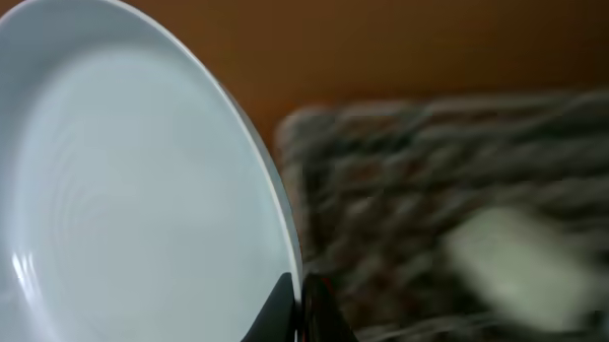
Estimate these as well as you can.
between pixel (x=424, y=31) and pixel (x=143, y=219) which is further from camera Pixel (x=424, y=31).
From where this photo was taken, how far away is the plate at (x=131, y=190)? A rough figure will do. 138 millimetres.
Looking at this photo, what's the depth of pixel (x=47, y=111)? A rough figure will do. 150 millimetres.
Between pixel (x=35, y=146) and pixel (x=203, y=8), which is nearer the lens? Pixel (x=35, y=146).
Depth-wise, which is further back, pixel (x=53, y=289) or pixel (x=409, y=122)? Pixel (x=409, y=122).
